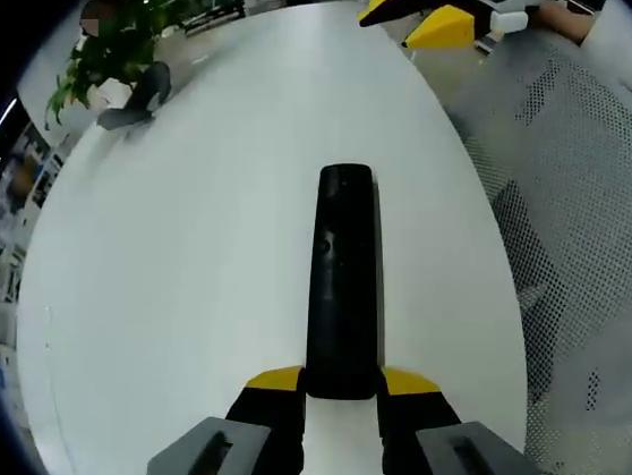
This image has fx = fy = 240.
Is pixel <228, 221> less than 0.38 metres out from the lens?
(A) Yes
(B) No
(A) Yes
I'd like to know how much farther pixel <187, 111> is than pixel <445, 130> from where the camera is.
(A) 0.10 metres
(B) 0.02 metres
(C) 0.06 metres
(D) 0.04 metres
(A) 0.10 metres
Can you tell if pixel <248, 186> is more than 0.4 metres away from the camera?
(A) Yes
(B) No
(B) No
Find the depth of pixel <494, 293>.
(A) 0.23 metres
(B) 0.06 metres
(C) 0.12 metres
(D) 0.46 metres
(C) 0.12 metres
